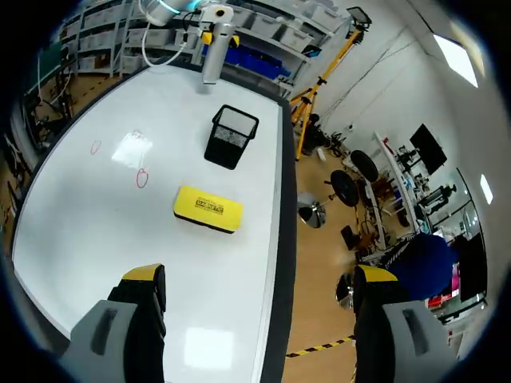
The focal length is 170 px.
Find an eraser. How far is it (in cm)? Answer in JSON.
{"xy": [207, 210], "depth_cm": 25.5}
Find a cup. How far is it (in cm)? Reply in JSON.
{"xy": [231, 135], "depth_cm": 27.2}
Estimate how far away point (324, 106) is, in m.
2.194
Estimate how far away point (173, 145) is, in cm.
31.3
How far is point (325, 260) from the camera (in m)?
1.341
